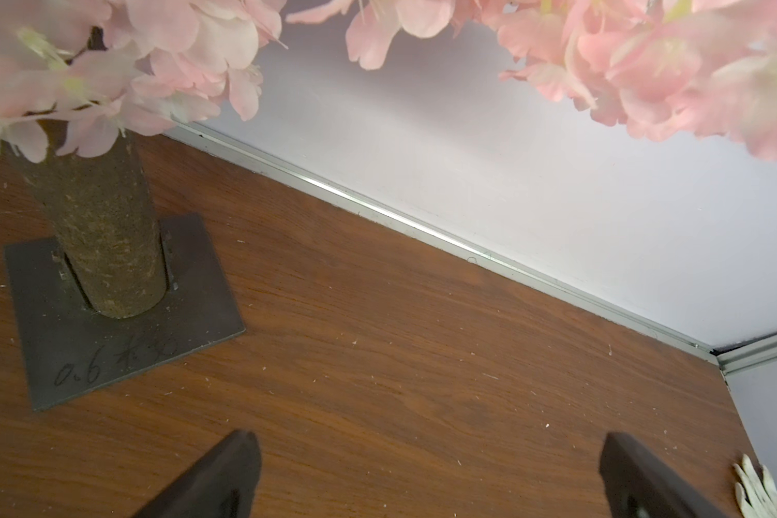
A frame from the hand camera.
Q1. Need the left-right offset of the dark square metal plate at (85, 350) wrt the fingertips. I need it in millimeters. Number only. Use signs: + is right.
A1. -273

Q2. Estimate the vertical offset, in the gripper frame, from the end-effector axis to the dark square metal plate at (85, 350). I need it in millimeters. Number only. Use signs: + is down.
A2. 113

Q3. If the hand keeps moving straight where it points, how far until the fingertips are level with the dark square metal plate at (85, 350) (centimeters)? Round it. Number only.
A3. 14

